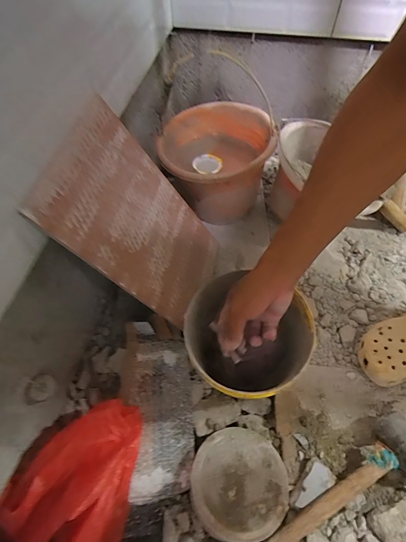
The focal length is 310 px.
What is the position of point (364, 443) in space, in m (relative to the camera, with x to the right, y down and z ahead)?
(0.285, 0.304, 0.551)

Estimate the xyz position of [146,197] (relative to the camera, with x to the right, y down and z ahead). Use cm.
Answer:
(-10.2, -13.2, 56.1)

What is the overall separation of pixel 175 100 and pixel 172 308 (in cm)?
77.9

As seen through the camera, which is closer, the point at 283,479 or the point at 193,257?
the point at 283,479

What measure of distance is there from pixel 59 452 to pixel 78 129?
45.7 cm

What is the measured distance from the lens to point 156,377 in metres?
0.598

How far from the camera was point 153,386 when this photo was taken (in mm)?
593

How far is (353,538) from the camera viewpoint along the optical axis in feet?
1.538

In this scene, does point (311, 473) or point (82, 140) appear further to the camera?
point (311, 473)

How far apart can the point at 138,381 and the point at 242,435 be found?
21.2cm

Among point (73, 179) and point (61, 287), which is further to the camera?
point (61, 287)

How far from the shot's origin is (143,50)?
71.2 cm

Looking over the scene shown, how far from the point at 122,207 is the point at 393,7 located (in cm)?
81.3

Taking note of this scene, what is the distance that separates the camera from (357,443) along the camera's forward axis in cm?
55.1

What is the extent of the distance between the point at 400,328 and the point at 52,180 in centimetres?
67.5

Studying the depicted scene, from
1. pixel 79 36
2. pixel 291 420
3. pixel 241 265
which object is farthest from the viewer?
pixel 241 265

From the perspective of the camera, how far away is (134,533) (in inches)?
18.62

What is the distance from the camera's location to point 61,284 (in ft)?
1.736

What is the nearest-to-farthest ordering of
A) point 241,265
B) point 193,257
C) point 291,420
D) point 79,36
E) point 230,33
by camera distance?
point 79,36 < point 291,420 < point 193,257 < point 241,265 < point 230,33

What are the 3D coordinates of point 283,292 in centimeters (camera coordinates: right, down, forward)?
(10.6, 2.8, 40.9)

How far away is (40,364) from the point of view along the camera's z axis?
1.641 ft

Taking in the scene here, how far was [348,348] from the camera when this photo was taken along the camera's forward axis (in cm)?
66.0

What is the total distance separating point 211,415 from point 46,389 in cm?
28.5
